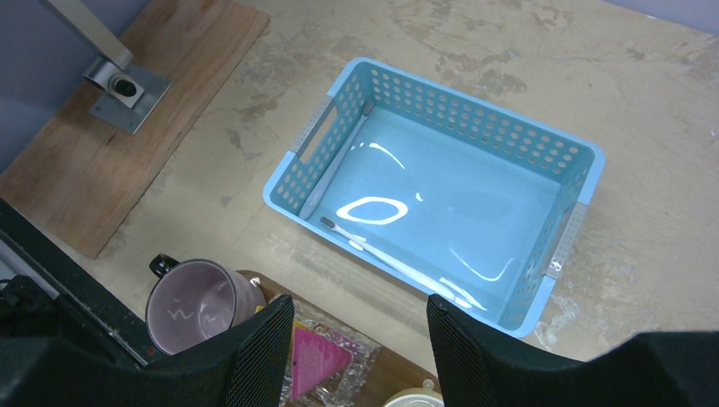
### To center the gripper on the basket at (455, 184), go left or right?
right

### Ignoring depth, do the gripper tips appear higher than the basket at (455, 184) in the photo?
no

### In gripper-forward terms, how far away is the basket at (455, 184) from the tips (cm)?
approx. 27.2 centimetres

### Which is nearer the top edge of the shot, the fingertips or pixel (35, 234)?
pixel (35, 234)

